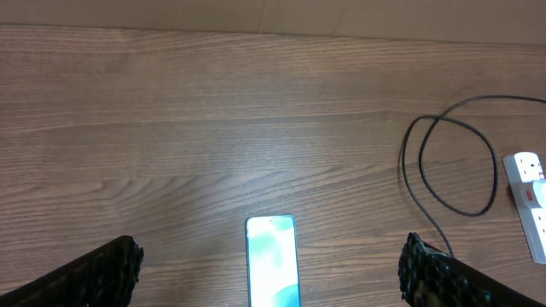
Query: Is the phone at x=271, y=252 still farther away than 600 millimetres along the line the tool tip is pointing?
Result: no
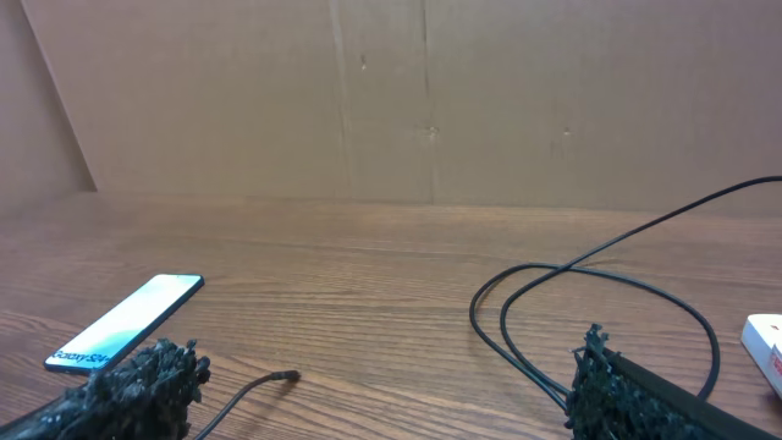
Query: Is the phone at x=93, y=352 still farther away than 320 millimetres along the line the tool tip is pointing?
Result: no
